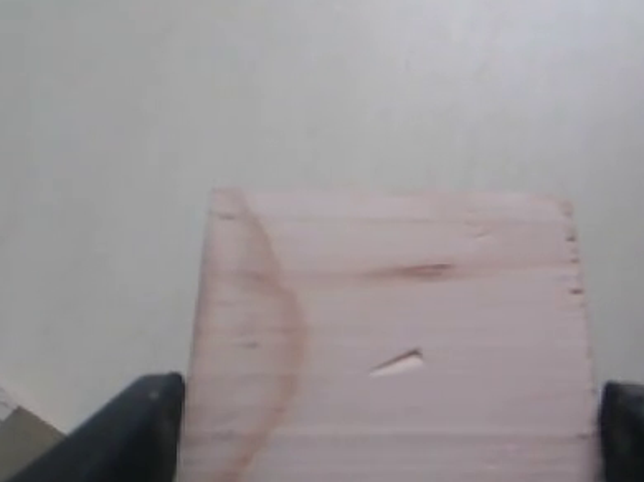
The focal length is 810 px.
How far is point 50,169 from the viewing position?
303mm

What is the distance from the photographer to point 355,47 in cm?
32.1

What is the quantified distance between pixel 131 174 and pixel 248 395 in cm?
20.2

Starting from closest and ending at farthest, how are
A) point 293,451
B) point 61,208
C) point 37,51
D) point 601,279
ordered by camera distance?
point 293,451 < point 601,279 < point 61,208 < point 37,51

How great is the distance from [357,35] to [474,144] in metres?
0.07

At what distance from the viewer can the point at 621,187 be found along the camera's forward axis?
288mm

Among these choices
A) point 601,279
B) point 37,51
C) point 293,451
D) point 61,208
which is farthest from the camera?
point 37,51

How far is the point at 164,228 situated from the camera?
29.0cm

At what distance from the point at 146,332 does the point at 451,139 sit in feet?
0.42

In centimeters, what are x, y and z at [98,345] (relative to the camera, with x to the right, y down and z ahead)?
(-7.2, 3.4, 27.3)

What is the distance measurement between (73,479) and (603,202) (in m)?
0.24

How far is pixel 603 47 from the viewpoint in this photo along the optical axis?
31.5 centimetres

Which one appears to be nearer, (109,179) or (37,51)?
(109,179)

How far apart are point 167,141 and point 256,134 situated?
33mm

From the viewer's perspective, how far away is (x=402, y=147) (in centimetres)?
30.0

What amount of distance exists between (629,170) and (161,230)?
0.17m

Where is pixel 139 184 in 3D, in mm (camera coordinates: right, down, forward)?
(-65, -21, 299)

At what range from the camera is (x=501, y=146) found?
0.30m

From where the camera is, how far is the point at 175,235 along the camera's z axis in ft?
0.95

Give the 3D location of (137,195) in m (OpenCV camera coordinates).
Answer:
(-0.065, -0.016, 0.297)

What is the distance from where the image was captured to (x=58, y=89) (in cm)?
31.8

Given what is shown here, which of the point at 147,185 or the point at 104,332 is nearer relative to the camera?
the point at 104,332

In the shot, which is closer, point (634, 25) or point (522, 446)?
point (522, 446)
